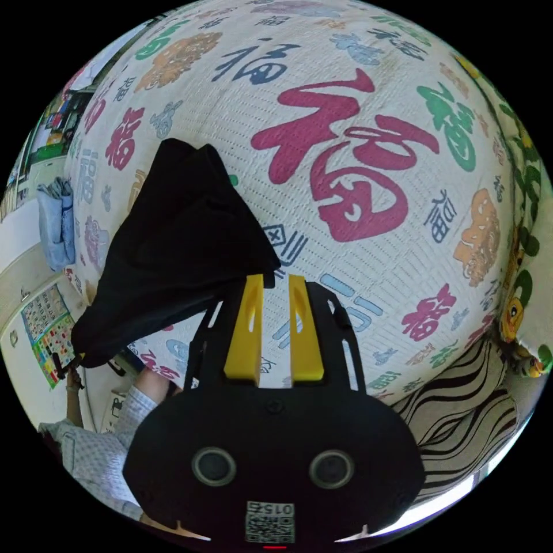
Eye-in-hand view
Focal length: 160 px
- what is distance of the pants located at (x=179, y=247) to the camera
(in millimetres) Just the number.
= 168
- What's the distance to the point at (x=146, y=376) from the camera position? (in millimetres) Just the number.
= 354
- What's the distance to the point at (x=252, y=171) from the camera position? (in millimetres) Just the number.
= 132
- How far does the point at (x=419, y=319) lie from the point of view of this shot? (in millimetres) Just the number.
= 184
